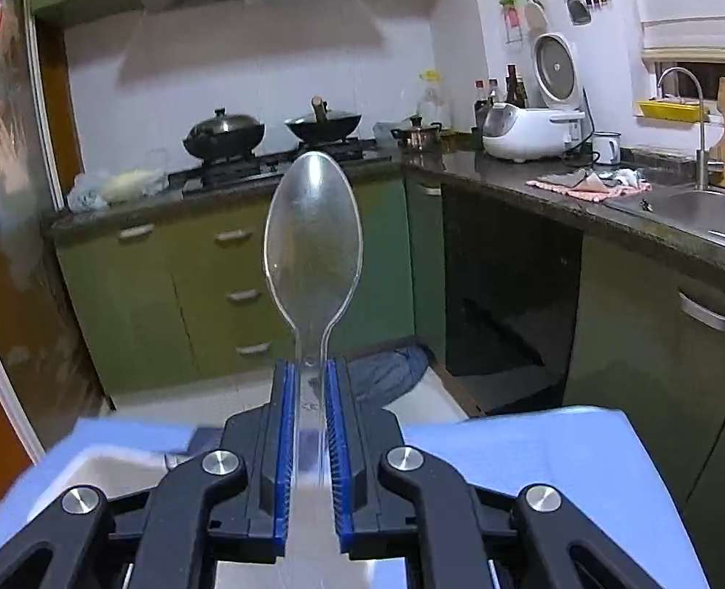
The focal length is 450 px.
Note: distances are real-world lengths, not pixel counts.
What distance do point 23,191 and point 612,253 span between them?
1.615 m

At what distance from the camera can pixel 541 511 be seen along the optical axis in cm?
6.8

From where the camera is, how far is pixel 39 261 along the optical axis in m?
1.200

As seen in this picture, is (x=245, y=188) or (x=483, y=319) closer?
(x=483, y=319)

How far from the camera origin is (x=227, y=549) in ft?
0.215

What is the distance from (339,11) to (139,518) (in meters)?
2.149

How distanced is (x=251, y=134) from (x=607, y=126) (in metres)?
1.239

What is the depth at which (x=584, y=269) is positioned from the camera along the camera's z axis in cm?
78.9

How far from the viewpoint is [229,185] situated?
143.6cm

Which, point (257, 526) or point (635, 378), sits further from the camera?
point (635, 378)

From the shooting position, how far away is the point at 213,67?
1685mm

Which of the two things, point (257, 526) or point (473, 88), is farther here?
point (473, 88)

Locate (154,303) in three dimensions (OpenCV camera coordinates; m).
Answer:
(-0.728, 0.037, 1.463)

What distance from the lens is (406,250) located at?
65.72 inches

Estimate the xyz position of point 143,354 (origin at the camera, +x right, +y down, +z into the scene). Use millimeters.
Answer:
(-810, 234, 1530)

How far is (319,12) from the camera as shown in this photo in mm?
1734

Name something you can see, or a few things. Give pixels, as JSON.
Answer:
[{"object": "clear plastic spoon", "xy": [312, 253]}]

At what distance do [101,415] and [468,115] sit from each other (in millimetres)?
1978
